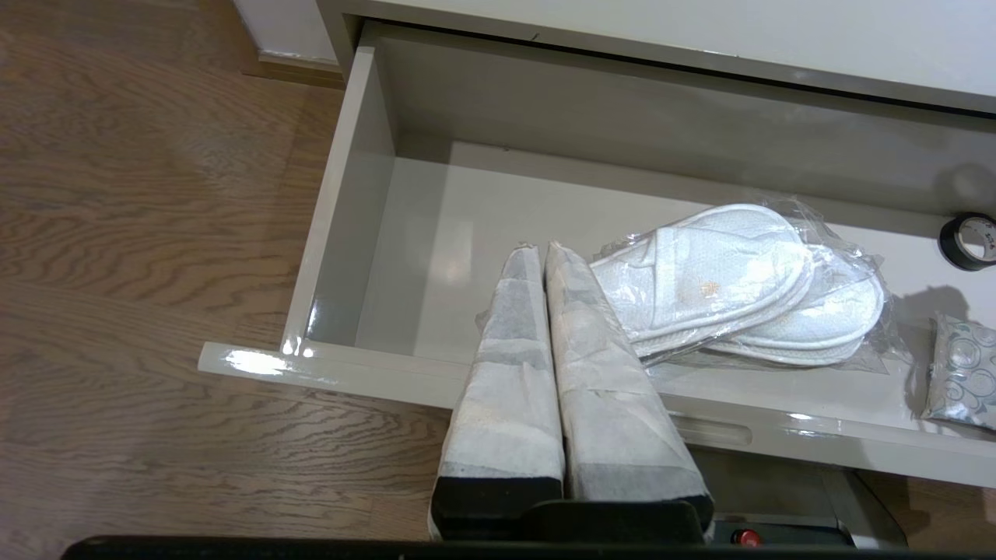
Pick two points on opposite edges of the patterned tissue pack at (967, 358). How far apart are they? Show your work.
Actual size ≈ 10.4 cm
Edges: (958, 423), (973, 323)
Size in pixels = √((973 − 958)² + (423 − 323)²) = 101 px
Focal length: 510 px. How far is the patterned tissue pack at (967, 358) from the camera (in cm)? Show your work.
Depth = focal length × actual size ÷ size in pixels = 510 × 10.4 ÷ 101 = 52.5 cm
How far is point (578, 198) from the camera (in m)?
0.585
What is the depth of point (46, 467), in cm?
88.3
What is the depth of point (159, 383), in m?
0.916
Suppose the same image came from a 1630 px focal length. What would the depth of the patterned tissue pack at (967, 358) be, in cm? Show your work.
Depth = focal length × actual size ÷ size in pixels = 1630 × 10.4 ÷ 101 = 167.8 cm
